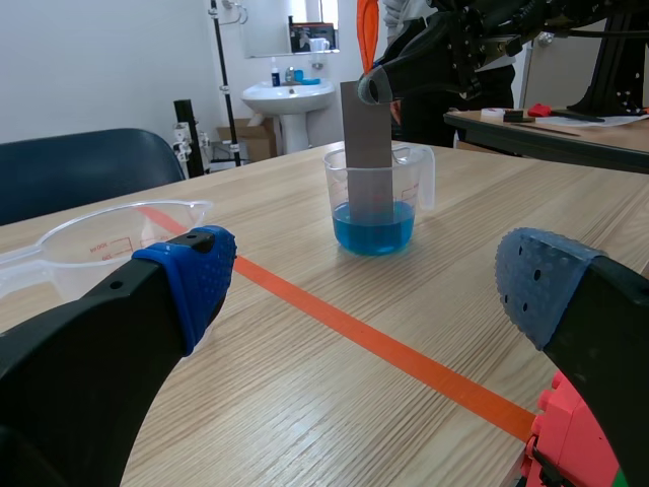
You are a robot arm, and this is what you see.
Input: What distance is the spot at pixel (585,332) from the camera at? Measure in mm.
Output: 82 millimeters
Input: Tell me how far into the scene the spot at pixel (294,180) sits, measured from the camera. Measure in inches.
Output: 24.8 inches
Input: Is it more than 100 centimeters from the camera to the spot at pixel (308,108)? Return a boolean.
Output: true
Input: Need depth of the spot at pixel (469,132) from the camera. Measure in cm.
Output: 101.2 centimeters
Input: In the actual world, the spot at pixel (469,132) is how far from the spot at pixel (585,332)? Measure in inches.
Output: 40.5 inches
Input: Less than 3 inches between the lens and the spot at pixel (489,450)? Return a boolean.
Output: false
